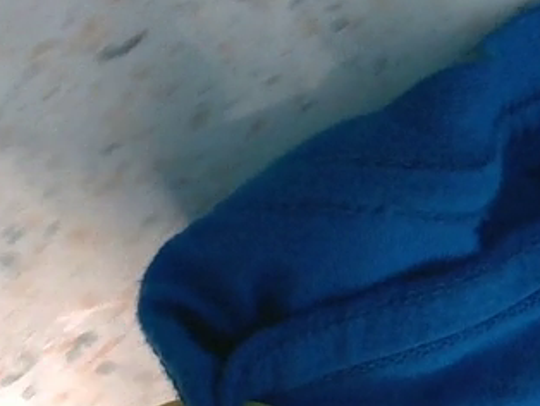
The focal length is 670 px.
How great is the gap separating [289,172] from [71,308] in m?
0.047

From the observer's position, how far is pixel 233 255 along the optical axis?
0.382 ft

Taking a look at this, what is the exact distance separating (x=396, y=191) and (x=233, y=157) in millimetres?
30

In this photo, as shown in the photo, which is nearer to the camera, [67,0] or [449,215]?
[67,0]

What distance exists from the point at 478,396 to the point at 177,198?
2.76 inches

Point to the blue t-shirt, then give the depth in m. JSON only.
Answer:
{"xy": [484, 288], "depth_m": 0.132}

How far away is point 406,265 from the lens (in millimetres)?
127

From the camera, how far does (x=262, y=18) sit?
11.6 cm

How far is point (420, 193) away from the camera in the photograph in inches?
4.91

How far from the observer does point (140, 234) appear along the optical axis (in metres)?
0.121

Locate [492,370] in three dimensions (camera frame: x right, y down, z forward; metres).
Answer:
(0.043, 0.033, 0.135)

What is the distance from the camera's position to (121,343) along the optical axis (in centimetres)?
12.5

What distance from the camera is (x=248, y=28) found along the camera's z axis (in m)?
0.116

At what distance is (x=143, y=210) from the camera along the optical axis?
120 mm

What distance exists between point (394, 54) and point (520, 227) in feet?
0.139

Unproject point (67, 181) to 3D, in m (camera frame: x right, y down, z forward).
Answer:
(-0.036, -0.004, 0.115)
